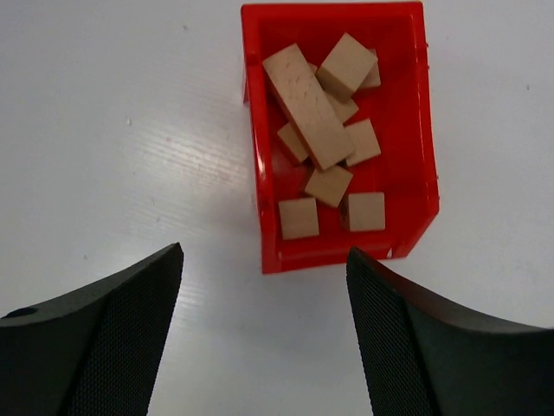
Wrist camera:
<question>which way to nudge the arm for the red plastic bin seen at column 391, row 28, left or right</question>
<answer>right</answer>
<question>Relative to my fingertips, how far to the side is the plain light-tan wooden cube seen at column 297, row 212? Roughly is fine.</question>
<answer>21 mm right</answer>
<question>how far do the fingers have to go forward to get to the plain light-tan wooden cube seen at column 297, row 212
Roughly is fine.</question>
<answer>84 mm</answer>
